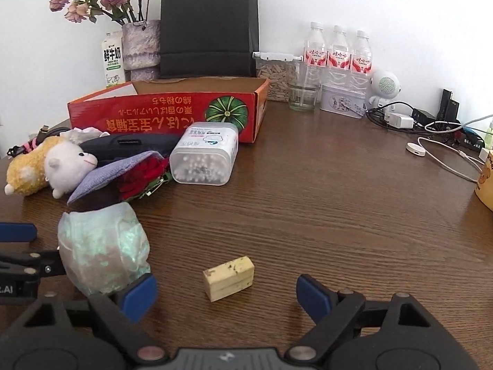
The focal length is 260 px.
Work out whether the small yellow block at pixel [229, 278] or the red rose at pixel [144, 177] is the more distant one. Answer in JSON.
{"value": "red rose"}
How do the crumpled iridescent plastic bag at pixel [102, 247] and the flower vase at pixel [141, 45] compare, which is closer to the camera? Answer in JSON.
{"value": "crumpled iridescent plastic bag"}
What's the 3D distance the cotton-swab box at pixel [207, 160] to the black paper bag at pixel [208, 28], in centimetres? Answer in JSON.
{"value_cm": 49.1}
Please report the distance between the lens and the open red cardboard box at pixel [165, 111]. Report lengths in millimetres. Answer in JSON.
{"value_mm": 339}
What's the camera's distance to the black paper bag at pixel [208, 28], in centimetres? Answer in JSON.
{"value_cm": 51.9}
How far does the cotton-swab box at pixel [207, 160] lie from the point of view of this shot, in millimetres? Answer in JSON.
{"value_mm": 256}
